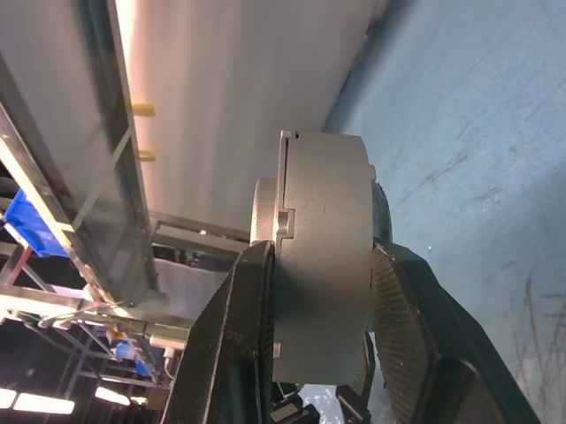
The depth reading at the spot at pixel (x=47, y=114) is 41.6 cm.
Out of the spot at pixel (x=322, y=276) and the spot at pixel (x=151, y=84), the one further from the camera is the spot at pixel (x=151, y=84).
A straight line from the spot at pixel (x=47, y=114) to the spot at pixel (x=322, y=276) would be 46.0 cm long.
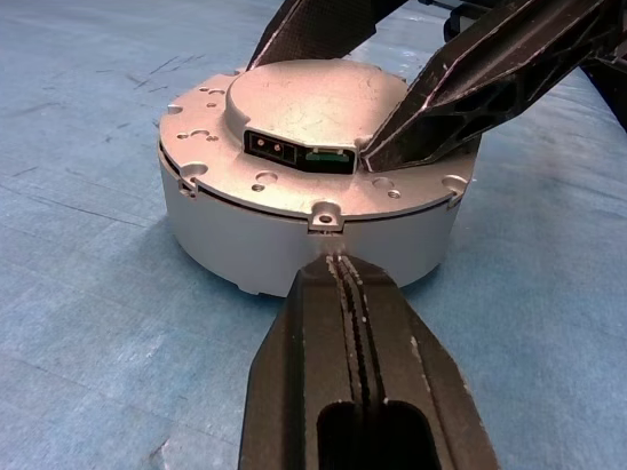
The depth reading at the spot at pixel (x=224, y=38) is 32.7 cm.
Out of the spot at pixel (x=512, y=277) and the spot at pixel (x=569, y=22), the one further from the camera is the spot at pixel (x=512, y=277).
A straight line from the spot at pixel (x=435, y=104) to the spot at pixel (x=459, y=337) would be 5.9 cm long.
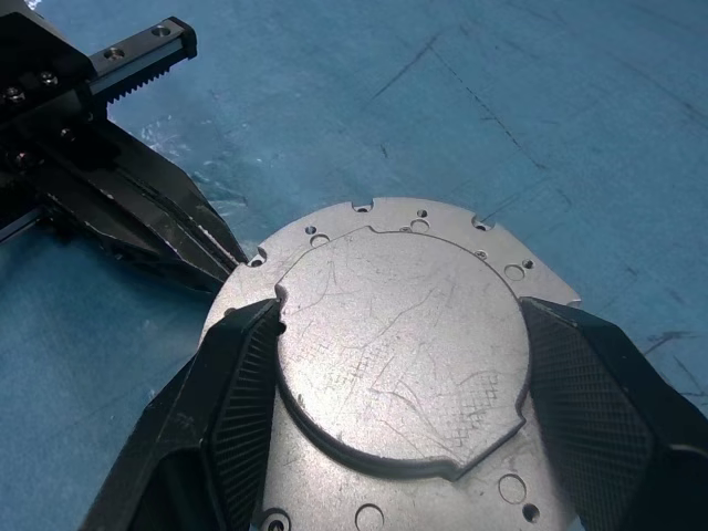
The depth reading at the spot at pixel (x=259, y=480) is 7.9 cm.
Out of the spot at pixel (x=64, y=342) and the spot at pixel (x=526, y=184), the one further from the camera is the spot at pixel (x=526, y=184).
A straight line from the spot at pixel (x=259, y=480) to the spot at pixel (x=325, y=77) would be 18.8 cm long.
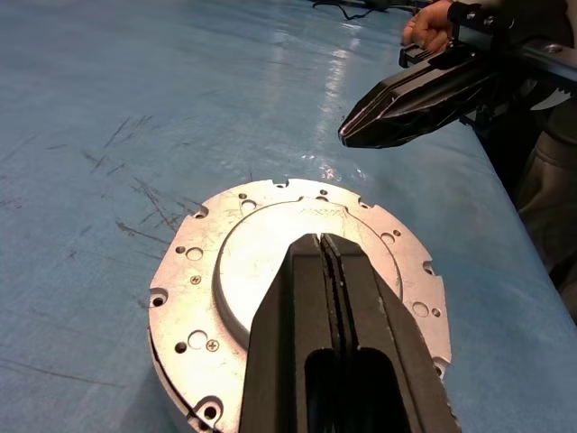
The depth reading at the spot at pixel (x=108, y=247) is 15.6 cm.
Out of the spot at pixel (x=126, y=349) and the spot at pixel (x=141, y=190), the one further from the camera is the spot at pixel (x=141, y=190).
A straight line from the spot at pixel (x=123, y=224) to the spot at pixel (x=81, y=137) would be 8.5 cm long.
